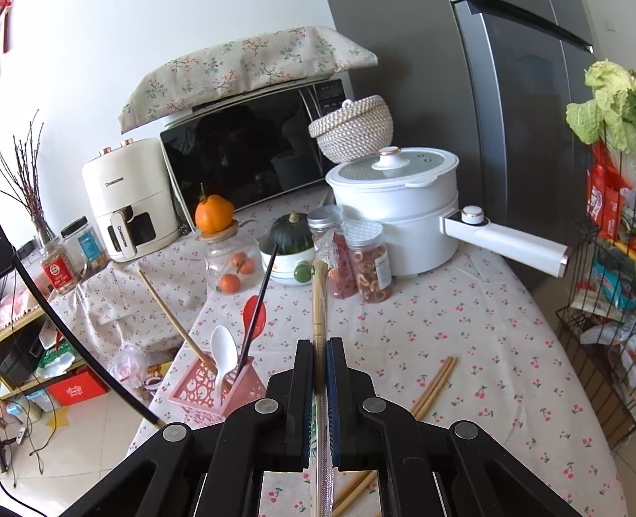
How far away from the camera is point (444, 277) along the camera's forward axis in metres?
0.48

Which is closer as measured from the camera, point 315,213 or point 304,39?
point 315,213

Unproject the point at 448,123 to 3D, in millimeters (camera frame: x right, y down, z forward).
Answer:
(315, -350, 605)

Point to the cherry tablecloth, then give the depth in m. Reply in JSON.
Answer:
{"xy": [457, 318], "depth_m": 0.392}

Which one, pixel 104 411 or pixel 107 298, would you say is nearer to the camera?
pixel 107 298

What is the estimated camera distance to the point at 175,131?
0.54m

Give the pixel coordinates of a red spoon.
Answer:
[259, 324]

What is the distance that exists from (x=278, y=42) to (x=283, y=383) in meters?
0.70

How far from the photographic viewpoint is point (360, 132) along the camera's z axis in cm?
50.6

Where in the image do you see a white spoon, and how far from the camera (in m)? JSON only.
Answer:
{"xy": [222, 354], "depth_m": 0.287}

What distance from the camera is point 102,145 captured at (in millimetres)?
714

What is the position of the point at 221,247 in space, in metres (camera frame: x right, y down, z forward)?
(-0.199, -0.039, 0.571)

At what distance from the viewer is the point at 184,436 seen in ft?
0.20

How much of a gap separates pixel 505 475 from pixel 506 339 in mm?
356

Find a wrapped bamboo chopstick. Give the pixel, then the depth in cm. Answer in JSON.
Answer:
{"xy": [319, 302], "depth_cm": 13.1}

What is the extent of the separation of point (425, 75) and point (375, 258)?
527mm

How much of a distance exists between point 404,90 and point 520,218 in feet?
1.52

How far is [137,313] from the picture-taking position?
26.84 inches

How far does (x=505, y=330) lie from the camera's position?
0.34 metres

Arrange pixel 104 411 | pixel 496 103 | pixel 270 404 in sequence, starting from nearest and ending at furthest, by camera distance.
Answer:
pixel 270 404
pixel 496 103
pixel 104 411

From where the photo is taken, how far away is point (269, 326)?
1.587ft
